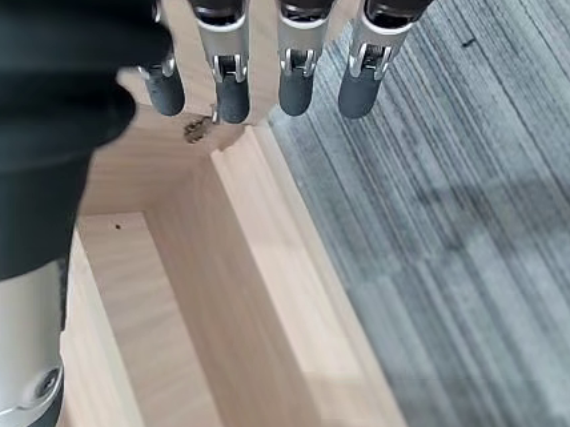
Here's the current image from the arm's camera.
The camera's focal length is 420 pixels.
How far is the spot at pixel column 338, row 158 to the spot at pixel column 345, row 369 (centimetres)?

35.3 cm

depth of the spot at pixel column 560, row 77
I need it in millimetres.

603 mm

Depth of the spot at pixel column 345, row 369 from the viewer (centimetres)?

71.2 cm

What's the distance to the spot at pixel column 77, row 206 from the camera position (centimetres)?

7.1 cm

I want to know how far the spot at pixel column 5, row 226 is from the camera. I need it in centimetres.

5.6 cm

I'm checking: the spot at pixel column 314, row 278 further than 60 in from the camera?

no

